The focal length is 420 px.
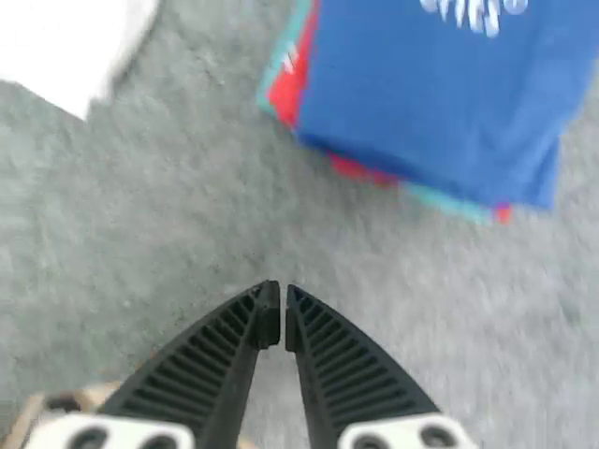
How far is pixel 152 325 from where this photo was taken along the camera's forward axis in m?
0.226

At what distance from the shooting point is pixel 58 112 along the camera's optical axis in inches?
8.13

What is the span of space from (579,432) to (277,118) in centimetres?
30.5

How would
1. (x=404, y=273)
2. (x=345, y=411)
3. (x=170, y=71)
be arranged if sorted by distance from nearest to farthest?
1. (x=345, y=411)
2. (x=170, y=71)
3. (x=404, y=273)

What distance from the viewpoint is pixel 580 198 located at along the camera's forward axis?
0.283 meters

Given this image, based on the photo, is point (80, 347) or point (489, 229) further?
point (489, 229)

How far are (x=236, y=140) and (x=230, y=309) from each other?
12.9 centimetres

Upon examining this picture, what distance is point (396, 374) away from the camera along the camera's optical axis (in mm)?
93

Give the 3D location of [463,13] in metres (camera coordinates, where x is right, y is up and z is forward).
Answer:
(0.072, 0.098, 0.197)

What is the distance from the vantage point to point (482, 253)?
0.270 m

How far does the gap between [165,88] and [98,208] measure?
0.070 m

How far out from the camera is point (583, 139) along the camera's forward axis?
0.279 metres

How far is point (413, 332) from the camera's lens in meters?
0.263

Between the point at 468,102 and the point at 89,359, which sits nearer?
the point at 468,102

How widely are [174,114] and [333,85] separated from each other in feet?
0.296

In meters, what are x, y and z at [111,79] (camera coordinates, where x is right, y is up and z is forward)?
(-0.098, 0.073, 0.210)

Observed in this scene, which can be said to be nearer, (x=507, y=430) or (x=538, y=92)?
(x=538, y=92)

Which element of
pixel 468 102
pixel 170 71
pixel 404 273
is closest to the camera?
pixel 468 102

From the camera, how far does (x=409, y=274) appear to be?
25.9 cm

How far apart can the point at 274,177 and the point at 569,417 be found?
26.9 centimetres

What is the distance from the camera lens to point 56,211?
0.211 metres

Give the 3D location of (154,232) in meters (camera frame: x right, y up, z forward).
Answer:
(-0.081, -0.004, 0.222)

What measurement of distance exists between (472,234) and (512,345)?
82mm
